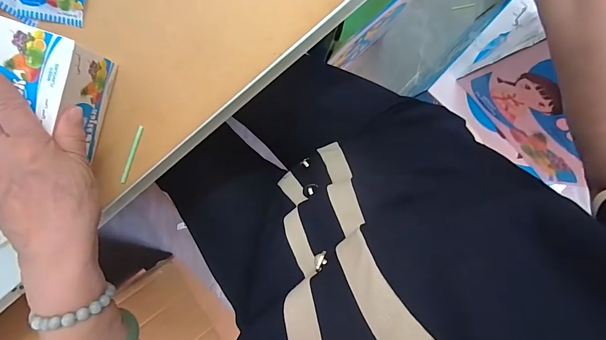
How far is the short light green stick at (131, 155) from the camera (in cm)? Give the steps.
Opposite edges: (141, 125), (122, 184)
True size ≈ 6.2 cm
Size in the image = √((141 - 122)² + (184 - 125)²) = 62 px
Focal length ≈ 340 px
Depth = focal length × true size / size in the image = 340 × 6.2 / 62 = 34.0 cm
